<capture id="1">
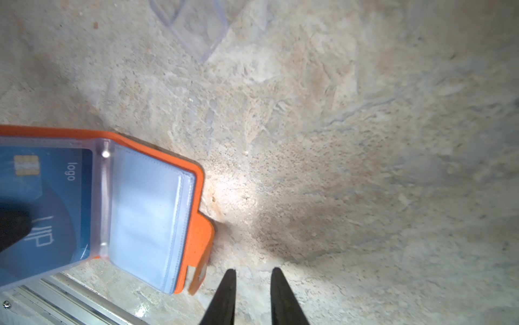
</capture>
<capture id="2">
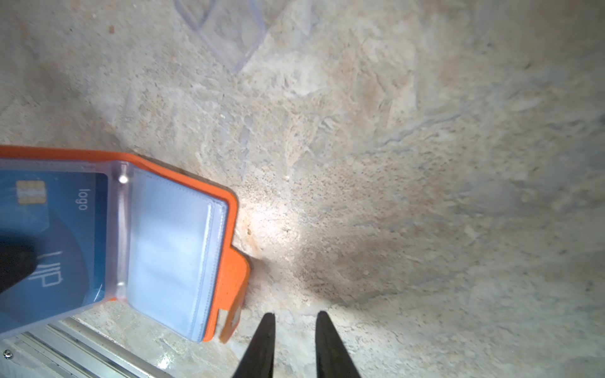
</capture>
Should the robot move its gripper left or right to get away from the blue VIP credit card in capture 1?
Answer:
right
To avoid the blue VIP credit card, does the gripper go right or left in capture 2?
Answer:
right
